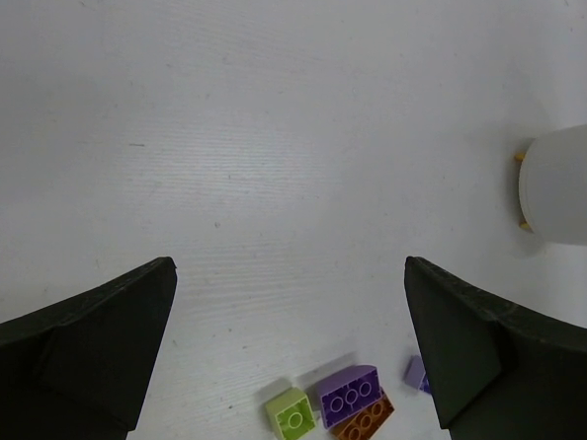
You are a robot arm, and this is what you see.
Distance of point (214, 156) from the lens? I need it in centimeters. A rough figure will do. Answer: about 31 cm
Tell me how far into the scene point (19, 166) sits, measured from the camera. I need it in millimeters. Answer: about 246 mm
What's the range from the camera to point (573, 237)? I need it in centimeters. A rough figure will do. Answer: about 44 cm
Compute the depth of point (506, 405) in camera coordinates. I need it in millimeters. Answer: about 73 mm
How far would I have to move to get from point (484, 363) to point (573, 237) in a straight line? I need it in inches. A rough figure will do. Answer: about 18 in
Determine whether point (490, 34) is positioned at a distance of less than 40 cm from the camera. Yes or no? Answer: no
